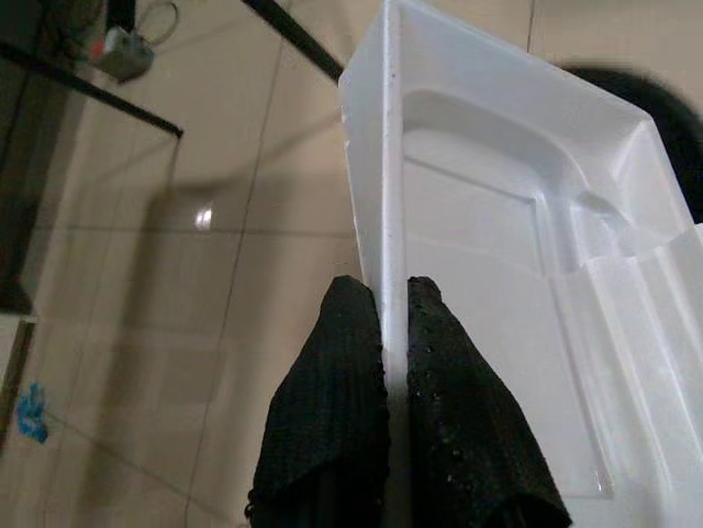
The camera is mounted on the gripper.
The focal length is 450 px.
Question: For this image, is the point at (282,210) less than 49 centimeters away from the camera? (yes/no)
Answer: no

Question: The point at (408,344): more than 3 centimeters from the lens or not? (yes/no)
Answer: yes

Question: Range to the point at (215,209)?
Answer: approximately 98.9 centimeters

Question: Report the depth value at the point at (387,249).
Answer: approximately 8.7 centimeters

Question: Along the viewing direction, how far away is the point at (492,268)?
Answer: approximately 15.4 centimeters

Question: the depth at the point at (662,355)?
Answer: approximately 16.4 centimeters

